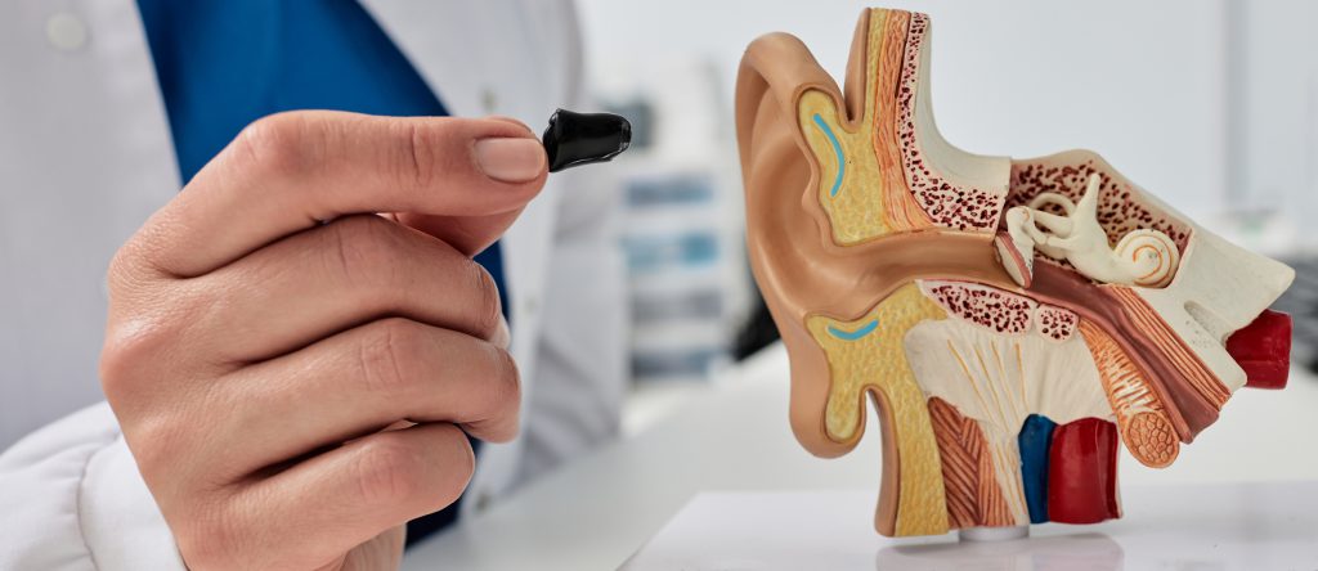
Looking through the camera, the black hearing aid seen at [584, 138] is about 24cm away.
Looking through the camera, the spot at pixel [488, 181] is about 23cm away.
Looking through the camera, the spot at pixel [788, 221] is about 29cm away.
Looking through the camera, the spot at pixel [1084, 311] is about 27cm away.
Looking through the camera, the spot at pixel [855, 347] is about 28cm away.
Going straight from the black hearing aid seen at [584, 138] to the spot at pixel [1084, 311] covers 10cm.
